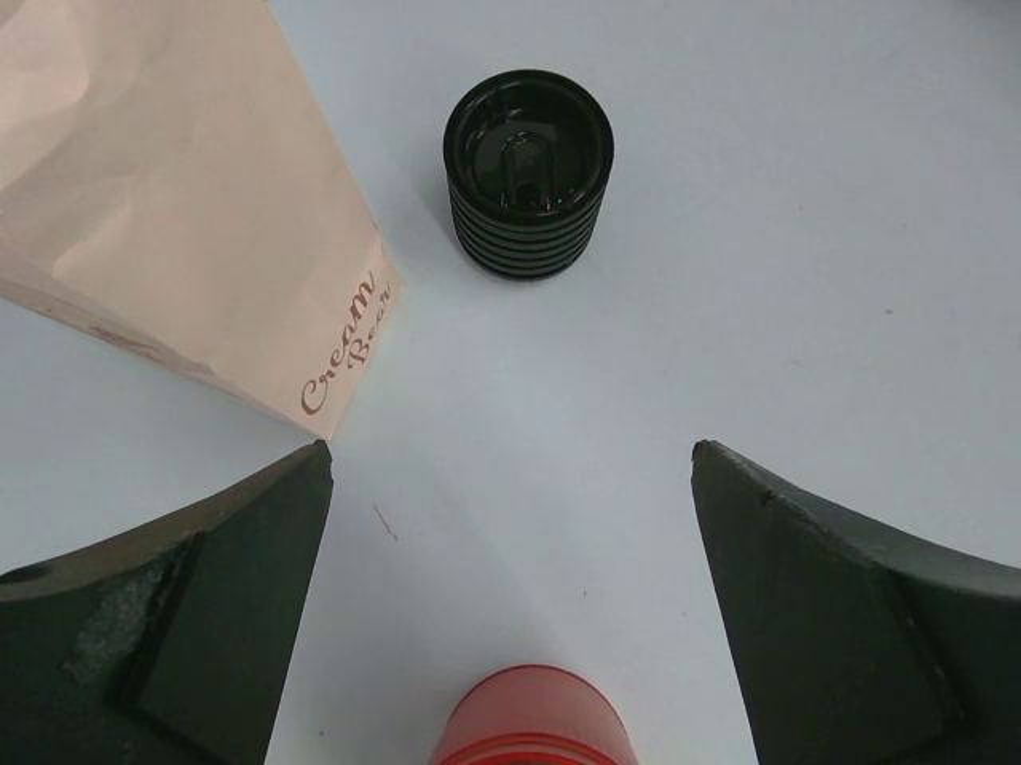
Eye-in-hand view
Q: Give the depth of the black ribbed takeout coffee cup at pixel [530, 139] relative to the camera. Answer in a sentence.
A: It's roughly 34.6 centimeters from the lens.
Q: What's the camera's distance to the red cup at pixel [530, 716]? Tell me briefly.
A: 24.0 centimeters.
Q: How much is the width of the black ribbed takeout coffee cup at pixel [530, 139]? Tell me briefly.
A: Looks like 8.7 centimeters.
Q: Say the depth of the tan paper bag. Answer in a sentence.
A: The camera is 20.0 centimeters from the tan paper bag.
